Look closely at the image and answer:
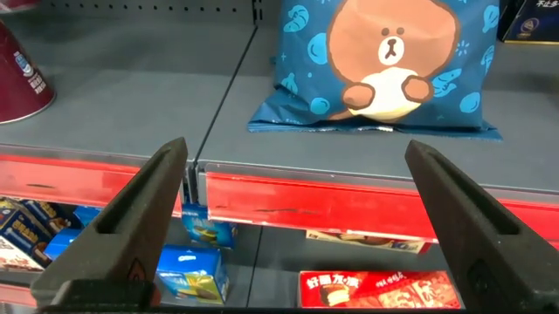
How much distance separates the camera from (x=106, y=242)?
7.1 cm

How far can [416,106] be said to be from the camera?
0.705 feet

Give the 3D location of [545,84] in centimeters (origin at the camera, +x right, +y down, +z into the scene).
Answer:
(27.8, -7.5, 29.5)

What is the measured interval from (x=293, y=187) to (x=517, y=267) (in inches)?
6.13

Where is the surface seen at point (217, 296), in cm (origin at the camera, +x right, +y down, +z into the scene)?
(-10.1, 23.7, 47.8)

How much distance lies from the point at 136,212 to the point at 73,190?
0.216 meters

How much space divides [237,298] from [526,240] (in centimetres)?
54.7

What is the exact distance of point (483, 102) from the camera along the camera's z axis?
27.5 cm

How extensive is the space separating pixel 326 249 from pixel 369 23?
1.651 feet

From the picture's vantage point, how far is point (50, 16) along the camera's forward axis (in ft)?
1.411

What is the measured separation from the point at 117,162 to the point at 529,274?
0.257m

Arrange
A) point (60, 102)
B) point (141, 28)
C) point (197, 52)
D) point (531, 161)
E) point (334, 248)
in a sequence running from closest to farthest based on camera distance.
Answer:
point (531, 161) < point (60, 102) < point (197, 52) < point (141, 28) < point (334, 248)

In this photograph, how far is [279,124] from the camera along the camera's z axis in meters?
0.249

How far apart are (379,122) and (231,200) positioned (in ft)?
0.453

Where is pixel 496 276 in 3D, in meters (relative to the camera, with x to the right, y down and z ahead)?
(0.056, 0.031, 0.072)

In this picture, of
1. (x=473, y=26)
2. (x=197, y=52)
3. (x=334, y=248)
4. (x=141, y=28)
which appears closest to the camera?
(x=473, y=26)

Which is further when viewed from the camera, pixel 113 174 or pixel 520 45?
pixel 520 45

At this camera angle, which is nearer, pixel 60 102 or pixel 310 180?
pixel 310 180

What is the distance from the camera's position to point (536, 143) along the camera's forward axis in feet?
0.769

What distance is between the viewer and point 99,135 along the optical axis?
0.824 ft

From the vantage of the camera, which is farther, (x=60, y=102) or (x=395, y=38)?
(x=60, y=102)

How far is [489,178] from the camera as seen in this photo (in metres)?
0.210

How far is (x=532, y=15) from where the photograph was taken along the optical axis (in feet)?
1.117
